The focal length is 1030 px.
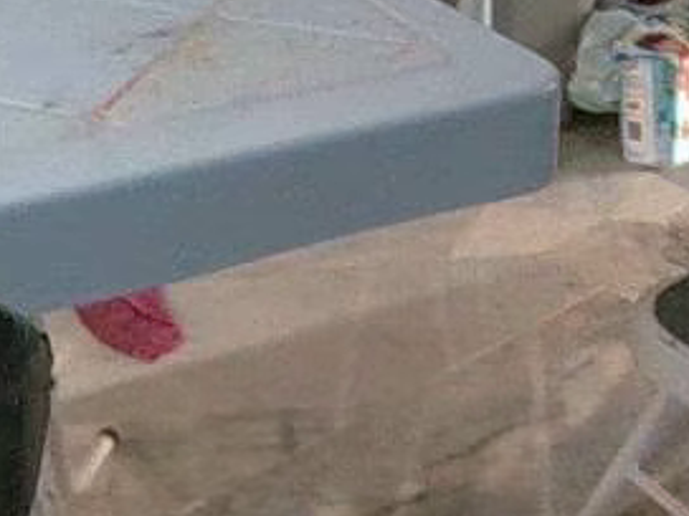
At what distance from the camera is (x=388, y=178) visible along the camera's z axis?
36.8 cm

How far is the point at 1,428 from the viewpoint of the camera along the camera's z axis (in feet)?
0.28

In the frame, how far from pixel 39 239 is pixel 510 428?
1.06 metres

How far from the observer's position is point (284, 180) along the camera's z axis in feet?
1.15

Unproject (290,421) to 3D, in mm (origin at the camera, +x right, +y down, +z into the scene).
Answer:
(-72, 210, 1311)

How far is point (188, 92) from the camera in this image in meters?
0.39

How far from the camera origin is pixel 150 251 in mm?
336

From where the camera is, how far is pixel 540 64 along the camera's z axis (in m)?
0.41

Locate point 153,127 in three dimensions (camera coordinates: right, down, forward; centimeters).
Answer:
(-6.8, -4.6, 36.3)

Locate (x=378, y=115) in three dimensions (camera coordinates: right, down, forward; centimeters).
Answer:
(1.1, -5.0, 37.0)

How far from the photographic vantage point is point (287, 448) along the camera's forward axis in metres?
1.27

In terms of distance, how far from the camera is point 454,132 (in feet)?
1.23

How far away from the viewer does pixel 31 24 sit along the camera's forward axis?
45.1 centimetres

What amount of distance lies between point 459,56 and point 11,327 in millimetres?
346
